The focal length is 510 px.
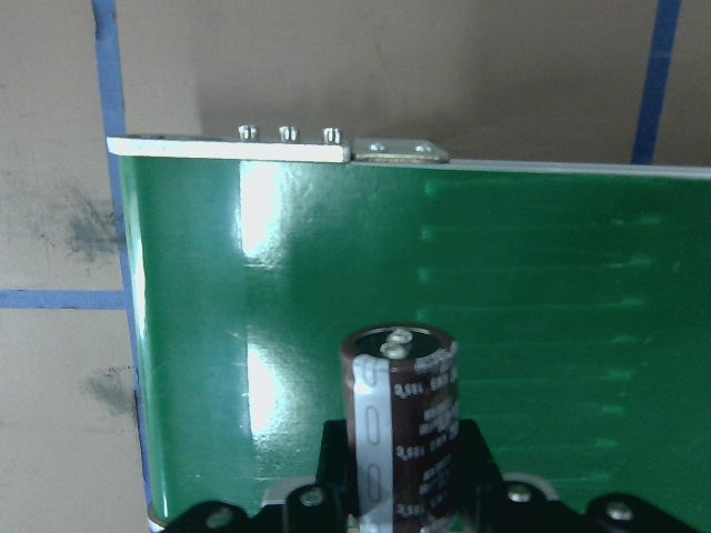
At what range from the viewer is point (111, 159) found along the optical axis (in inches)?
9.50

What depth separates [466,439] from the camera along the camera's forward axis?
5.65 inches

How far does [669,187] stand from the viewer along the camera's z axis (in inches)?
6.96

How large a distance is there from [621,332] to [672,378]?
29mm

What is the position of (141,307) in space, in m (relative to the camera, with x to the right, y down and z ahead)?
(-0.080, 0.015, 0.189)

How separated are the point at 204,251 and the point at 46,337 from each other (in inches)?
5.70

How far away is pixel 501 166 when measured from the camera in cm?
17.6

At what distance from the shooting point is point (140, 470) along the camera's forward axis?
0.955 feet

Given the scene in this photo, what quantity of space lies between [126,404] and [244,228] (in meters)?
0.159

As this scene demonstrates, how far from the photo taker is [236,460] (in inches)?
8.09

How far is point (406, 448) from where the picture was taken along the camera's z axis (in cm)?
13.1

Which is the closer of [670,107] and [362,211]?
[362,211]

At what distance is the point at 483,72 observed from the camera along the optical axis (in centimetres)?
22.8

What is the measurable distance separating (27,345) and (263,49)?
196mm

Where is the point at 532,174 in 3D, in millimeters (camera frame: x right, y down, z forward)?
(59, -31, 175)

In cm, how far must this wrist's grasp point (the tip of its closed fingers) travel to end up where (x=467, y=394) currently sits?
4.9

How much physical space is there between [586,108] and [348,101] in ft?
0.353

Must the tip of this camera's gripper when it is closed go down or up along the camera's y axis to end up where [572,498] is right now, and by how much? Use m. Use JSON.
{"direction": "down", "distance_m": 0.037}

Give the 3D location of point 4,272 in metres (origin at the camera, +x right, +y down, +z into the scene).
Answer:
(-0.179, 0.003, 0.258)

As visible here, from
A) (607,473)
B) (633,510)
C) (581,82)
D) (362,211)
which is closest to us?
(633,510)

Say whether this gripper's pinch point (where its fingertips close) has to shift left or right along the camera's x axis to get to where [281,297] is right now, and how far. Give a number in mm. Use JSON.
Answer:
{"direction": "left", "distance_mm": 41}

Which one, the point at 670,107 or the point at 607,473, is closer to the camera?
the point at 607,473

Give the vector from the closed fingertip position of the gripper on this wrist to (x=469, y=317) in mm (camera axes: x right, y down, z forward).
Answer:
(28, -39, 30)

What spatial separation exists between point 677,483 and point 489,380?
0.092 metres

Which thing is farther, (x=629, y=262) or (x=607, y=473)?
(x=607, y=473)

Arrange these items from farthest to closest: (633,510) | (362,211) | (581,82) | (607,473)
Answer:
(581,82) → (607,473) → (362,211) → (633,510)

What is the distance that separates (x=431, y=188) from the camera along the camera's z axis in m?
0.176
